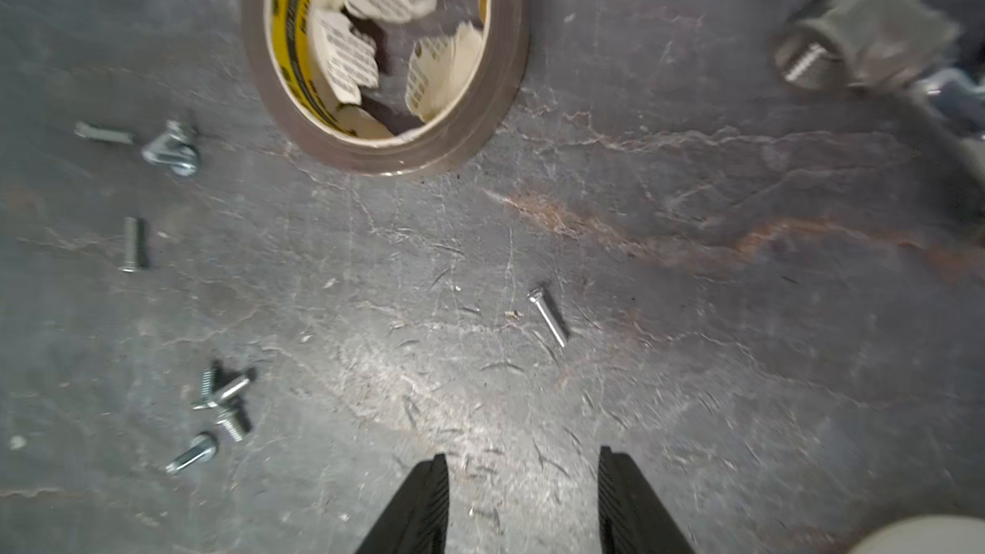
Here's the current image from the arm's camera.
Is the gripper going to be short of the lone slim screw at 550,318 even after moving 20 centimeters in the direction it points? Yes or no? no
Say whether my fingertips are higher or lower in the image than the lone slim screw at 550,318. lower
